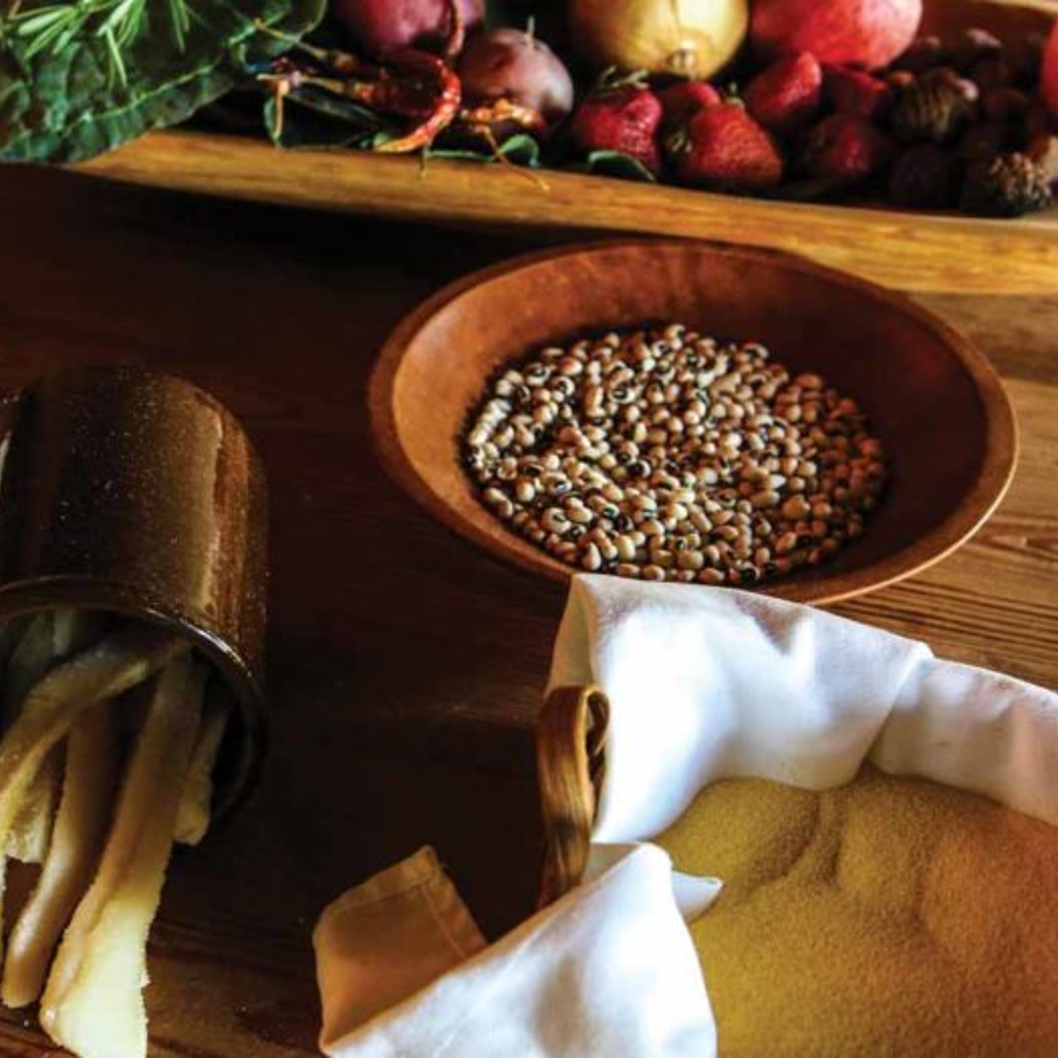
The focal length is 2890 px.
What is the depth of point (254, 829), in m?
0.876
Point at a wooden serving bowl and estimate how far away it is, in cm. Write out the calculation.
Location: (724, 305)
Edge pixels: (383, 345), (1014, 428)
Size in the image = √((1014 − 383)² + (428 − 345)²) = 636 px
Real size ≈ 21.6 cm
Depth = focal length × real size / size in the image = 2890 × 21.6 / 636 = 98.2 cm
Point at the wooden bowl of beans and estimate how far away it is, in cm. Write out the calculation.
Location: (694, 422)
Edge pixels: (373, 385), (1014, 452)
Size in the image = √((1014 − 373)² + (452 − 385)²) = 644 px
Real size ≈ 21.9 cm
Depth = focal length × real size / size in the image = 2890 × 21.9 / 644 = 98.3 cm
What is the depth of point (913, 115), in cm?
106.4
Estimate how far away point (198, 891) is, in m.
0.858
